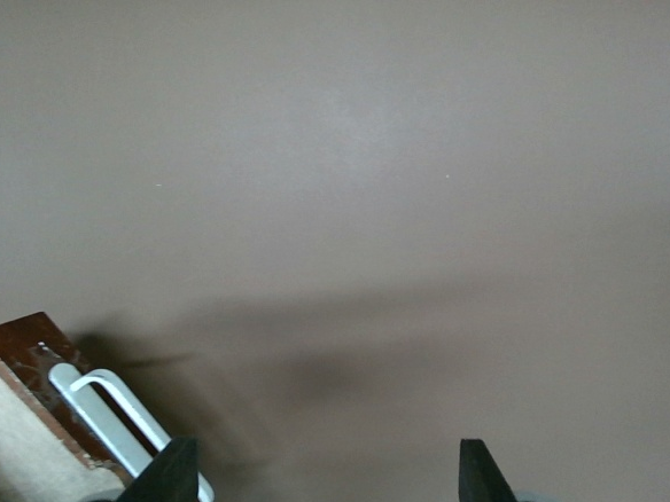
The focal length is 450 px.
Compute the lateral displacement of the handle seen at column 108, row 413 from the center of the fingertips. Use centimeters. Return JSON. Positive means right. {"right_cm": -20.8}
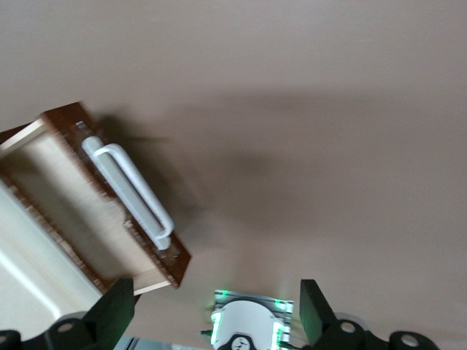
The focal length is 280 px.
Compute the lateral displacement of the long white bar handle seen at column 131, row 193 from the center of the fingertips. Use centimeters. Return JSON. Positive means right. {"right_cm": -14.1}
